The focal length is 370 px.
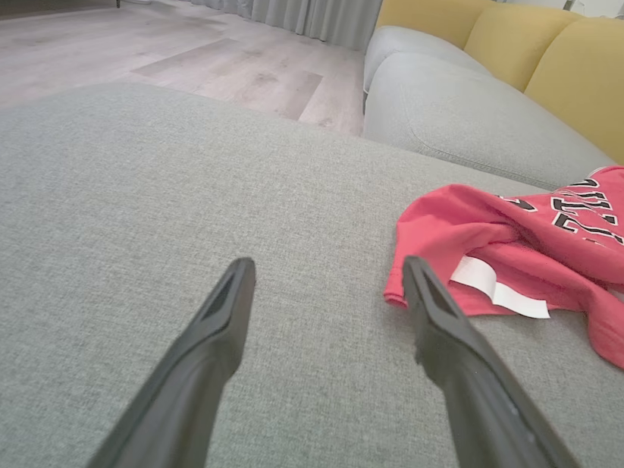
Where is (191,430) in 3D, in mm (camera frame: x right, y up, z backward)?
(-20, -34, -63)

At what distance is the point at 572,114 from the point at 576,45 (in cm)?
30.1

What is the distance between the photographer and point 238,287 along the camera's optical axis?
9.2 centimetres

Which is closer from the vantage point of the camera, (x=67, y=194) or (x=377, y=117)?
(x=67, y=194)

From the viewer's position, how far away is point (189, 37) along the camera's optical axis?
2266mm

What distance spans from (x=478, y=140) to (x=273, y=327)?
1.980 feet

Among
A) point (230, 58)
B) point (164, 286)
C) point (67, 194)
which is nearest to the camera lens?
point (164, 286)

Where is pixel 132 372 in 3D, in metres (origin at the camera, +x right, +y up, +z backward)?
(-0.079, -0.061, -0.163)

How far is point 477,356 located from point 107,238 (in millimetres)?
212

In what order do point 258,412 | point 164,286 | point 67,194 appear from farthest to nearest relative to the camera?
point 67,194, point 164,286, point 258,412

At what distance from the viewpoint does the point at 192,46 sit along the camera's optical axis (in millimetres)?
2108

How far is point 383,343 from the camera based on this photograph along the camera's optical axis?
0.649 ft

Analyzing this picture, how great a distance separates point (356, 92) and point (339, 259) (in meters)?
2.11

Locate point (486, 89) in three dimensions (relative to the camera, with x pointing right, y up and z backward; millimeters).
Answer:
(498, 412, -1032)

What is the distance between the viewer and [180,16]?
276.4 cm

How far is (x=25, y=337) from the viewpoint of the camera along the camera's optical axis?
166 mm

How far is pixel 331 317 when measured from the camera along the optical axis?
0.20 meters

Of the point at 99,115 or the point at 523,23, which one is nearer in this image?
the point at 99,115

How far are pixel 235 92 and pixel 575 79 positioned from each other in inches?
51.13

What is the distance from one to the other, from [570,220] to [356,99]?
186.2 centimetres

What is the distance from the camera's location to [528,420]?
5.7 cm

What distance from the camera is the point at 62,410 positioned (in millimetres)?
148
